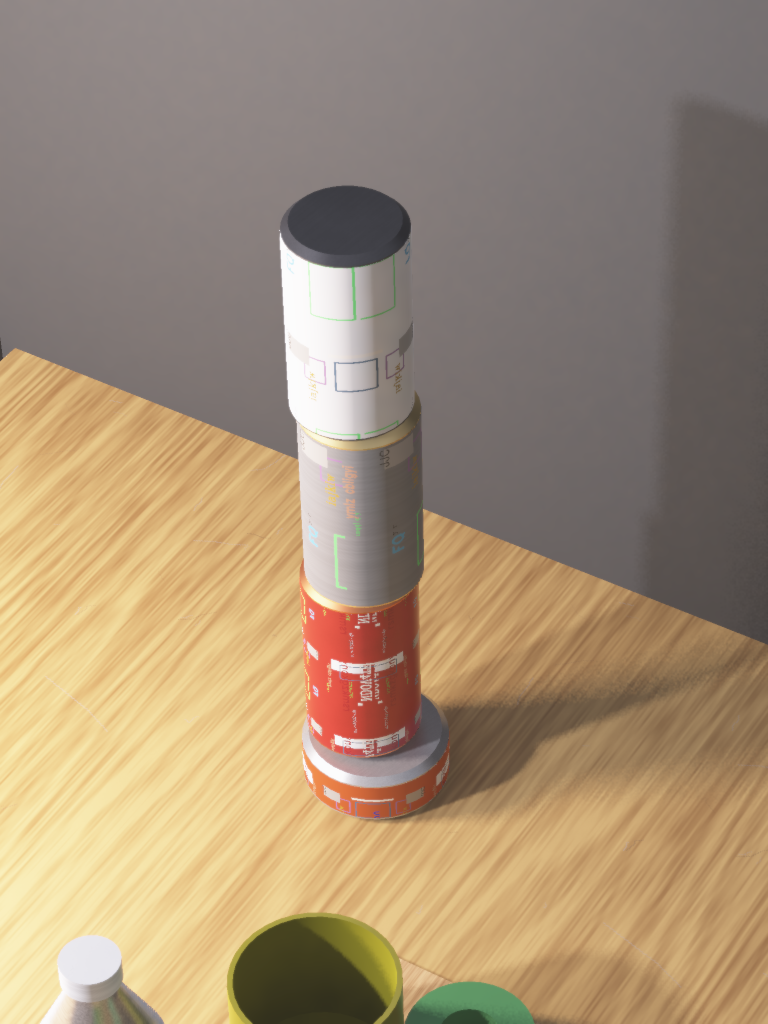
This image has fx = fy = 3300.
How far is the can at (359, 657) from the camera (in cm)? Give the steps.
True span ≈ 6.5 cm
Edge pixels: (304, 658), (419, 656)
Span in pixels = sqrt((419 - 304)^2 + (658 - 656)^2) = 115 px
Distance from the camera = focal length * true span / span in pixels = 3300 * 6.5 / 115 = 186.5 cm
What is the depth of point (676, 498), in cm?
196.4
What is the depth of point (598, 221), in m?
1.864
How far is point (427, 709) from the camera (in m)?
1.914
